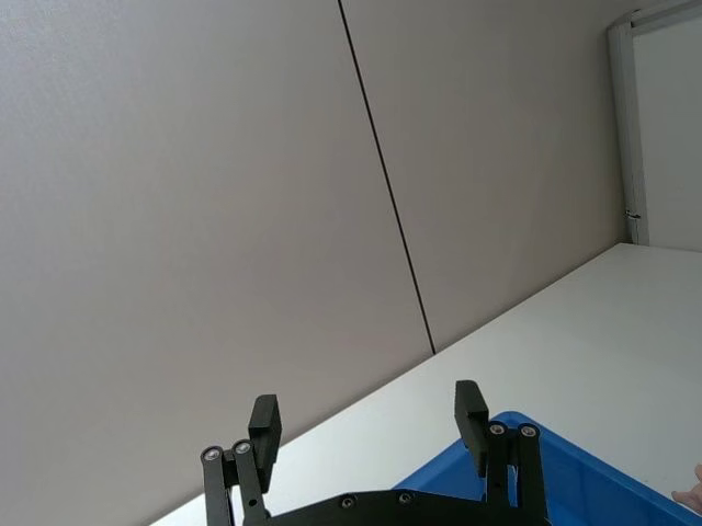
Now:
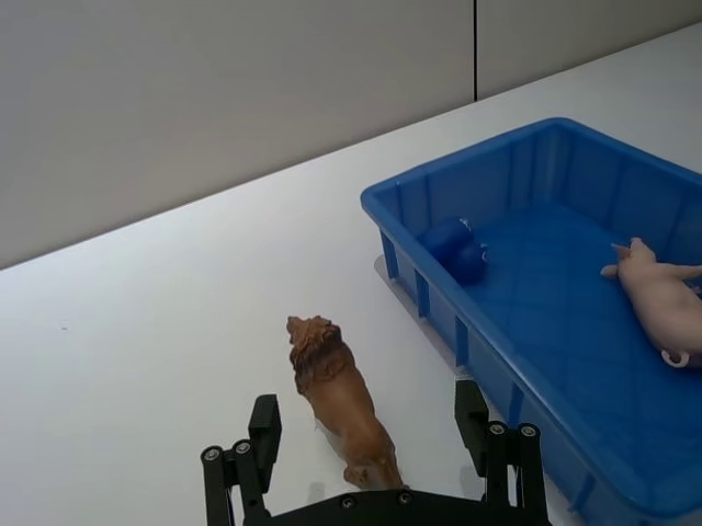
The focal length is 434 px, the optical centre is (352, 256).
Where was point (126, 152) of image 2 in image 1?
[99, 481]
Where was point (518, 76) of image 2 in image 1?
[467, 323]
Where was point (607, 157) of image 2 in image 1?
[562, 458]
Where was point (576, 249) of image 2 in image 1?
out of view
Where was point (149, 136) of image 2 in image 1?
[124, 459]
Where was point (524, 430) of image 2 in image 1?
on the gripper
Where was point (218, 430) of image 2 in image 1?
out of view
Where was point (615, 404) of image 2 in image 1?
out of view
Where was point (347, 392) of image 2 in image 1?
out of view
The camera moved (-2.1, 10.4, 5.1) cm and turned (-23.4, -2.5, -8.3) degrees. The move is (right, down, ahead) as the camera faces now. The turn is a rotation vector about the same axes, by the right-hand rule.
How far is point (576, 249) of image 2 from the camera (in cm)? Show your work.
Match in image 1: out of view, so can't triangulate
Depth by eye ≈ 31.7 cm
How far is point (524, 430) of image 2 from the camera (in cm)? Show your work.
Match in image 1: it moves with the camera, so can't triangulate
Depth by eye ≈ 14.9 cm
